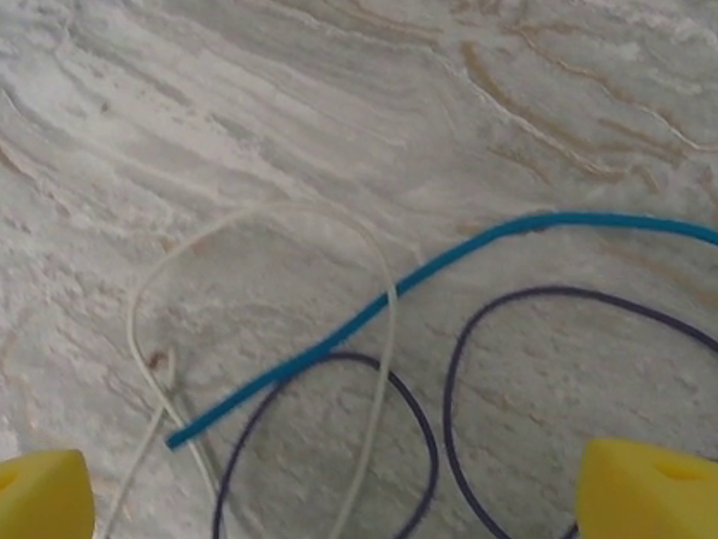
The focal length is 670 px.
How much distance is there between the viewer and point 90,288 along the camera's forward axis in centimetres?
16.9

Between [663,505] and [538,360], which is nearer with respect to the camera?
[663,505]

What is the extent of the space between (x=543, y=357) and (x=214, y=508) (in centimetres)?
8.4

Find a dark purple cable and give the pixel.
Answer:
(433, 457)

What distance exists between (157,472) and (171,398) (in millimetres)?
17

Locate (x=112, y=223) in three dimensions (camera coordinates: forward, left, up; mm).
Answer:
(172, 64, 12)

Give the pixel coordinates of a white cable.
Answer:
(391, 328)

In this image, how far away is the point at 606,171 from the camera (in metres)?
0.166

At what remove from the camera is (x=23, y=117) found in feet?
0.585

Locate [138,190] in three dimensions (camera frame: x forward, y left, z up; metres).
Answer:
(0.173, 0.058, 0.021)

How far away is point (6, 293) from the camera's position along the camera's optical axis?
0.170 m

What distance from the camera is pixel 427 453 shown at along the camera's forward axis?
0.519ft

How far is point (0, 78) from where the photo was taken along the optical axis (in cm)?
18.1

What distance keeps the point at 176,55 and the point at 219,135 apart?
27 mm

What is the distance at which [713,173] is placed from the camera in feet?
0.541

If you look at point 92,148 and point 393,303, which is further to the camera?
point 92,148

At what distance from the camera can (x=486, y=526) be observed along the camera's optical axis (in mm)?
155

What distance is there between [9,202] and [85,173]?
2.2 cm

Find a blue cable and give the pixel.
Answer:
(565, 223)
